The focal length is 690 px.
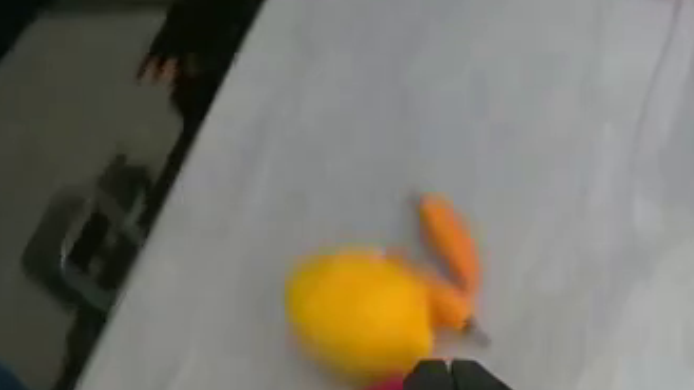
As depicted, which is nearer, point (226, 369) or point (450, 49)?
point (226, 369)

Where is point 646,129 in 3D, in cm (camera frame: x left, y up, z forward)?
(-15.1, 3.3, 34.2)

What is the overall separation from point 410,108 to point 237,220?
0.382 ft

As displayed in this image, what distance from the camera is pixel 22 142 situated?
78.68 inches

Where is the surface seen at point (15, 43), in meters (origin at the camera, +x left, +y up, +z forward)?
(1.112, 0.504, 2.438)

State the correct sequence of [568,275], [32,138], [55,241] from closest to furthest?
1. [568,275]
2. [55,241]
3. [32,138]

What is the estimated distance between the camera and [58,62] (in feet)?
7.367

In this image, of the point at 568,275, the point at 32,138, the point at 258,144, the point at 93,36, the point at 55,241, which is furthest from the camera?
the point at 93,36

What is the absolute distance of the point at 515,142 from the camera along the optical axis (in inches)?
14.17

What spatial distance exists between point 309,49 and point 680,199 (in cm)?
25.0

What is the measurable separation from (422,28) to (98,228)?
231mm

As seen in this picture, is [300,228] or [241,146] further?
[241,146]

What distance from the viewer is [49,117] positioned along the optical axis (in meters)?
2.043

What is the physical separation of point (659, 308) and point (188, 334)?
21.6 centimetres

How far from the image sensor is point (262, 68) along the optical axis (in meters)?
0.456

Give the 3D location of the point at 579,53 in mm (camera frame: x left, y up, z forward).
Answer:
(-132, 79, 391)

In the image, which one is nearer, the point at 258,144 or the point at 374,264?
the point at 374,264

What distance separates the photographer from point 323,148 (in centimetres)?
39.3

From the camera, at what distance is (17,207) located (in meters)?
1.807

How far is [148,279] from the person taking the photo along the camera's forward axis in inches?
14.31

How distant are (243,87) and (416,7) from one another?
12.3 cm

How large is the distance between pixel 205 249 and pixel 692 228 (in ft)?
0.787

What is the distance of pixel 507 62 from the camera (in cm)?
40.2
